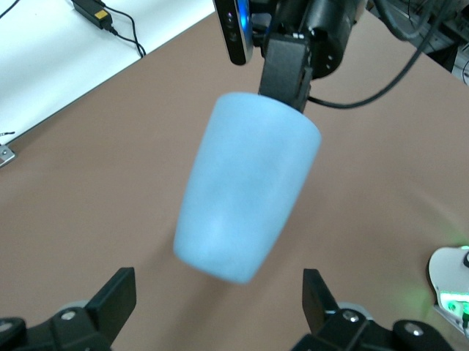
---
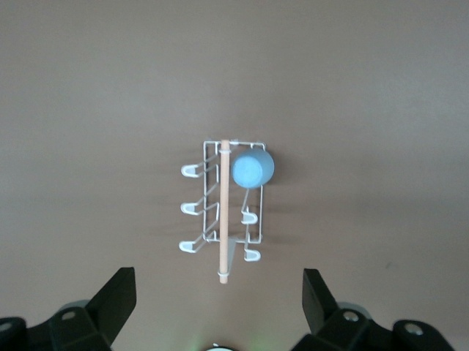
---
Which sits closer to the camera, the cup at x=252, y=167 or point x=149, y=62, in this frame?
The cup at x=252, y=167.
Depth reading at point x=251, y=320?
About 70.5 cm.
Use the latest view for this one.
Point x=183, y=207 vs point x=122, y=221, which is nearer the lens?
Point x=183, y=207.
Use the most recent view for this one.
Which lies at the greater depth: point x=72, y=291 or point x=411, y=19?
Point x=72, y=291.
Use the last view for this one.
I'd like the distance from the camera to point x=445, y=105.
About 57.5 cm.
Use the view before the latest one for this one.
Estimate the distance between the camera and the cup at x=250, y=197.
About 19.1 cm.
